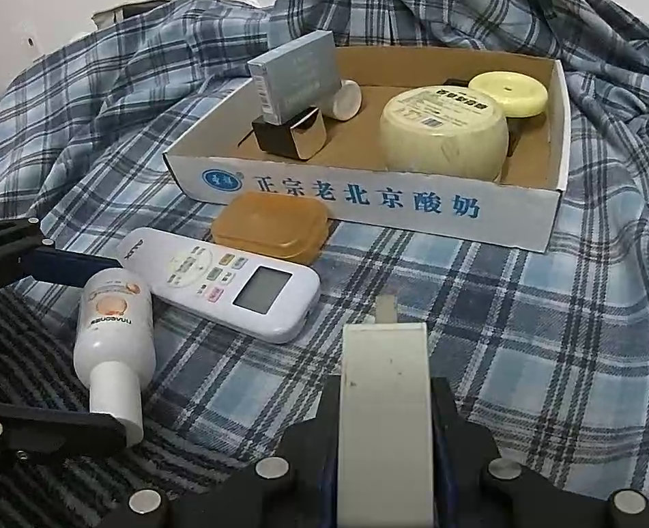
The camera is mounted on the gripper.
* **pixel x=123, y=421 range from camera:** 14 cm
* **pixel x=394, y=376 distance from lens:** 9 cm
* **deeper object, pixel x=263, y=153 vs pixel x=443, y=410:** pixel x=263, y=153
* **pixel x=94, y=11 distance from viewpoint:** 60 cm
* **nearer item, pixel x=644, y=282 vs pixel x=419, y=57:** pixel x=644, y=282
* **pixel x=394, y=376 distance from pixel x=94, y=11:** 86 cm
